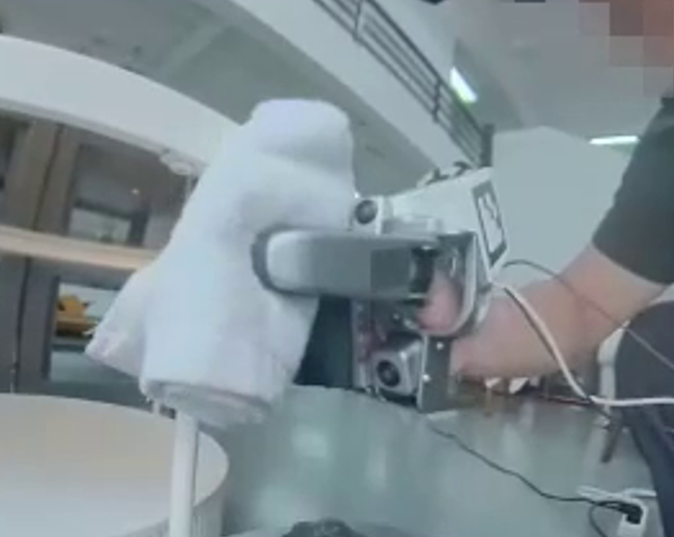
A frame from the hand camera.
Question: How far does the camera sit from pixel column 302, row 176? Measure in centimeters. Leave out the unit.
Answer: 19.0

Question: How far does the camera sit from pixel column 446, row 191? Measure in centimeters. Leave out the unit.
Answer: 25.8

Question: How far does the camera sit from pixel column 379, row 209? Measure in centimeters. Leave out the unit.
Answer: 27.4

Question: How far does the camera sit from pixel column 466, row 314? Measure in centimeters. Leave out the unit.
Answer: 23.9

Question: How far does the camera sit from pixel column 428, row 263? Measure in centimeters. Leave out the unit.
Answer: 21.9

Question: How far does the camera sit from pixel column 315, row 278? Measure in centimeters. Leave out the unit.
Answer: 17.1

